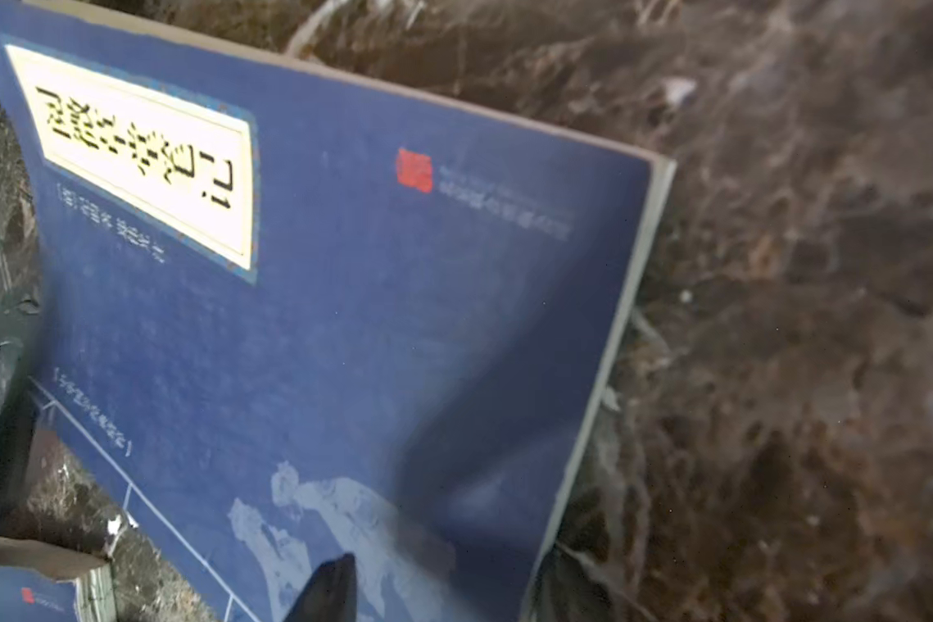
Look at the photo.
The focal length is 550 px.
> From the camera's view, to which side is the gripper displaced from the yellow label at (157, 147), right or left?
Right
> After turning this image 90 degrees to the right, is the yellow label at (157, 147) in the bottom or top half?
Top
